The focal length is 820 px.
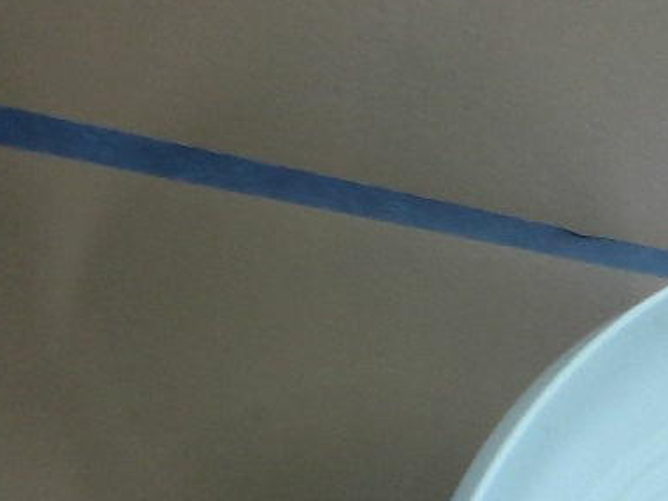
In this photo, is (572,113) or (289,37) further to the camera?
(572,113)

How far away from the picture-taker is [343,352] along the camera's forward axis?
0.241 meters

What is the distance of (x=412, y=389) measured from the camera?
24.8cm

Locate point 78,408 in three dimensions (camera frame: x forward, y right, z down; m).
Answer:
(0.213, -0.067, 0.041)

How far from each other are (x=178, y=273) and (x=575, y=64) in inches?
5.88

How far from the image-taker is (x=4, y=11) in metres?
0.212

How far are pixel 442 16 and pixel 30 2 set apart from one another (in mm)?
119

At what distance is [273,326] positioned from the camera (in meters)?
0.233

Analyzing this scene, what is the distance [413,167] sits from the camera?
0.252 m

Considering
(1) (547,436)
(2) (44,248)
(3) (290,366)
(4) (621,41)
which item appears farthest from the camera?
(4) (621,41)

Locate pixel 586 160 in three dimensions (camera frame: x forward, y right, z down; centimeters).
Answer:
(27.5, 8.4, -3.0)

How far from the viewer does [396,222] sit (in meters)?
0.249

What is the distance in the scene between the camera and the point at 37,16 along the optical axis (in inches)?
8.48

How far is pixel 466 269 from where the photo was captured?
25.7 centimetres

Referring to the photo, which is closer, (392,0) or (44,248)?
(44,248)

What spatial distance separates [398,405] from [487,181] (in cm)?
7.6

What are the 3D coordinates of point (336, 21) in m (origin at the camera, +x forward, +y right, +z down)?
(0.245, 0.001, -0.067)

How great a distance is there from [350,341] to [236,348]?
0.035 meters

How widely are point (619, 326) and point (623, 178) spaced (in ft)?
0.407

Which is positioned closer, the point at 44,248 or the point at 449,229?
the point at 44,248

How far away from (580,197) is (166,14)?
0.144 meters

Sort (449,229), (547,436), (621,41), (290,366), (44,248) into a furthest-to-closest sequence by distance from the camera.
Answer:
(621,41), (449,229), (290,366), (44,248), (547,436)

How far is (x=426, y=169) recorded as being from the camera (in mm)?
254
